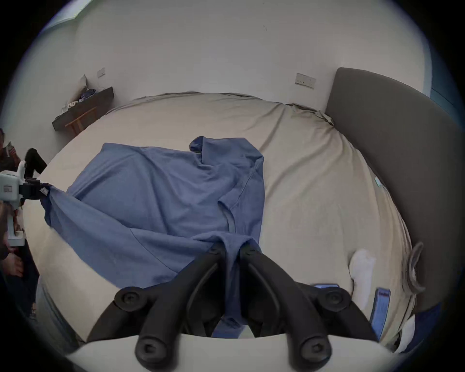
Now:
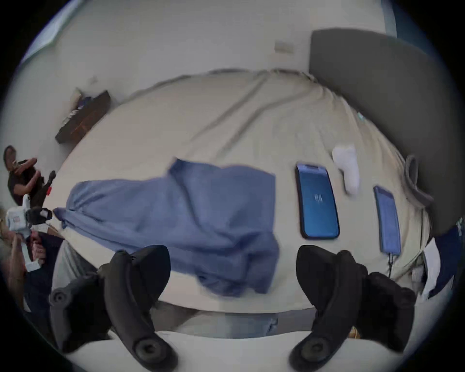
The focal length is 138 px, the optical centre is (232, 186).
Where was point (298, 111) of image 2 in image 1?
[321, 182]
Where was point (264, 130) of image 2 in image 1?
[280, 220]
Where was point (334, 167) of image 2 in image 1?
[347, 278]
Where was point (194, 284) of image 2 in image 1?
out of view
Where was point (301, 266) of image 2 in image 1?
on the gripper
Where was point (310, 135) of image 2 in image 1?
[332, 229]
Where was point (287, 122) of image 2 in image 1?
[308, 204]
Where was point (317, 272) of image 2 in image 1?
on the gripper
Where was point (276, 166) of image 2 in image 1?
hidden
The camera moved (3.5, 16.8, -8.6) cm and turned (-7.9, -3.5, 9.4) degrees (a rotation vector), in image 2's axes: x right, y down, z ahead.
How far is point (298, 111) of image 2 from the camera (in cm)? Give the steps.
Same point in image 1: (321, 182)
Lens distortion: too large to triangulate
Depth: about 41.7 cm
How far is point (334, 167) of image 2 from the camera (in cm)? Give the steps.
Same point in image 1: (347, 278)
Lens distortion: too large to triangulate
Depth: about 26.6 cm
